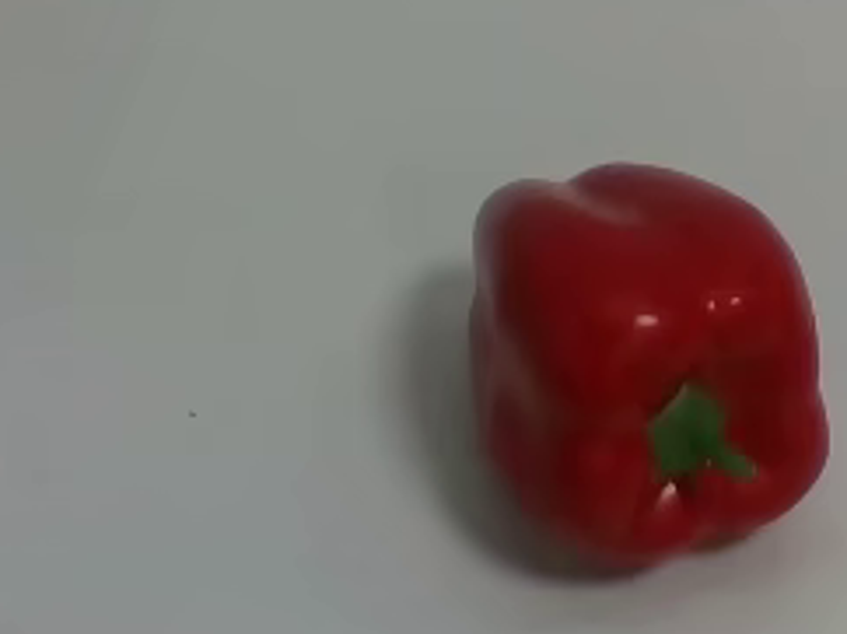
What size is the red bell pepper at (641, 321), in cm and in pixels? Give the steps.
Actual size ≈ 9.1 cm
Edges: (621, 162), (671, 559)
Apparent size = √((671 − 621)² + (559 − 162)²) = 400 px
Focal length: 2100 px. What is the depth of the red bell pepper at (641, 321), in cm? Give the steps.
Depth = focal length × actual size ÷ apparent size = 2100 × 9.1 ÷ 400 = 47.8 cm
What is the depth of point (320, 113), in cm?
56.1
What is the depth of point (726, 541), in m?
0.471
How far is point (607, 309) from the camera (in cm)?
43.1
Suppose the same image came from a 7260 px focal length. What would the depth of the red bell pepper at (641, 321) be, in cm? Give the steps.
Depth = focal length × actual size ÷ apparent size = 7260 × 9.1 ÷ 400 = 165.2 cm
